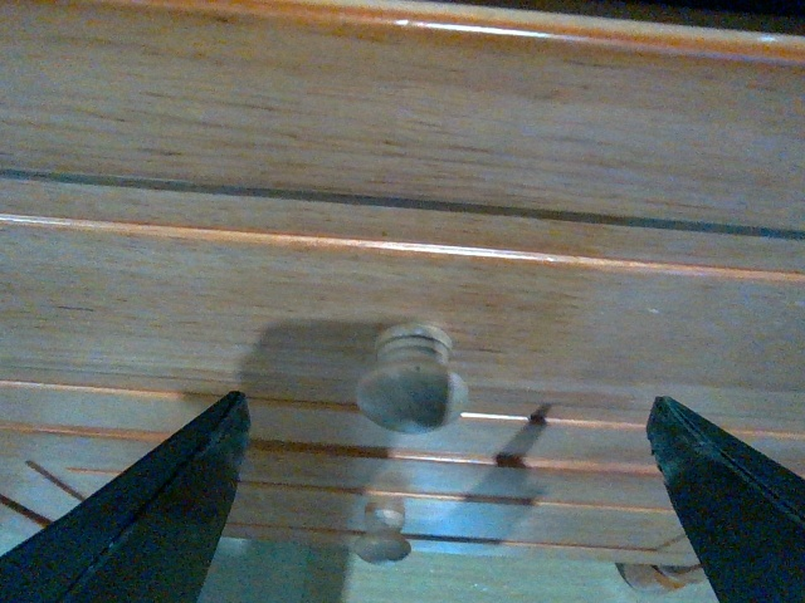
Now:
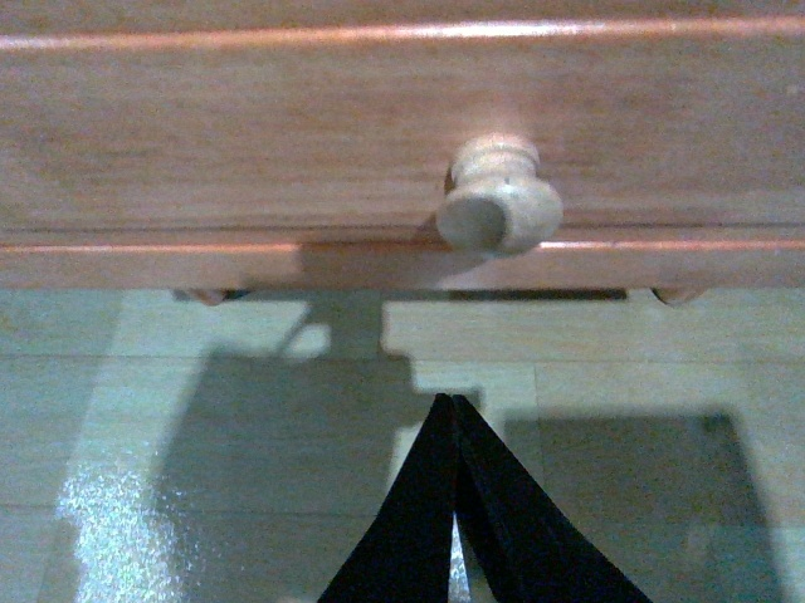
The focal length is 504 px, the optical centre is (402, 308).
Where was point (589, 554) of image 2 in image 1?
on the gripper
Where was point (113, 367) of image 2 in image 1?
out of view
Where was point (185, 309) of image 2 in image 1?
hidden
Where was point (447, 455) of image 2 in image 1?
on the gripper
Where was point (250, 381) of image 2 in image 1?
out of view
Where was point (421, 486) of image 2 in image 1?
on the gripper
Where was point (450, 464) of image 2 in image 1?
on the gripper
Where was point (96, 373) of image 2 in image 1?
out of view
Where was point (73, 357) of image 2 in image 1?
out of view
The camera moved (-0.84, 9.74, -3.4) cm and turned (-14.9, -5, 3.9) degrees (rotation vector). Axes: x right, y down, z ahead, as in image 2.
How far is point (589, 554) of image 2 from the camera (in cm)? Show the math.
In image 1: it moves with the camera, so can't triangulate
Estimated depth ≈ 6.2 cm
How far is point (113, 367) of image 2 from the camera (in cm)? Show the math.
In image 1: out of view, so can't triangulate
Estimated depth ≈ 43.4 cm
